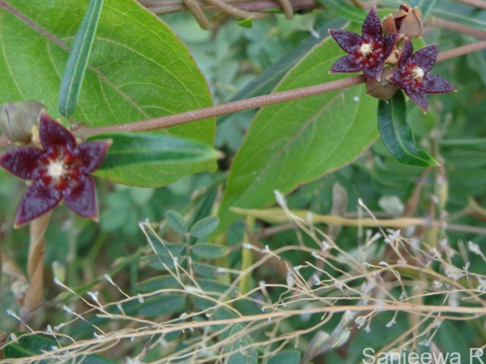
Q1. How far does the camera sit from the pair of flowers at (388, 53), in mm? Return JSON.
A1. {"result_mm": 114}

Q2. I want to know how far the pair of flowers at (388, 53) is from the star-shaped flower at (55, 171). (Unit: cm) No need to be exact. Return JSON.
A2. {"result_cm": 6}

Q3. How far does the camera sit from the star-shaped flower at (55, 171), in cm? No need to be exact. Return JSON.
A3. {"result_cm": 10}

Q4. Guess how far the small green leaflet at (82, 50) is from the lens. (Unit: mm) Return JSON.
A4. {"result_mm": 108}

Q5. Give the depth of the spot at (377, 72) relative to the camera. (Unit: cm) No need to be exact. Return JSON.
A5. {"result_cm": 11}

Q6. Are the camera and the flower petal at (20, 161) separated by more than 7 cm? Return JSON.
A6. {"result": true}

